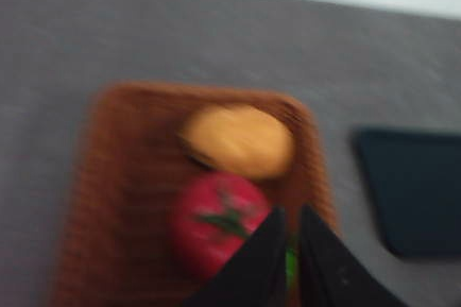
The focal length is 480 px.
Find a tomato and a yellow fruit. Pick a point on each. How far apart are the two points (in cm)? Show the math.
Tomato: at (217, 210), depth ≈ 34.5 cm
Yellow fruit: at (236, 138), depth ≈ 41.3 cm
Gap across the image ≈ 4.7 cm
Depth gap = 41.3 - 34.5 = 6.8 cm
Distance = √(gap across the image² + depth gap²) = √(4.7² + 6.8²) = 8.3 cm
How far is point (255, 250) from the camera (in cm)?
9.7
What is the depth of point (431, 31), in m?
0.790
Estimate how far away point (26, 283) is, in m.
0.352
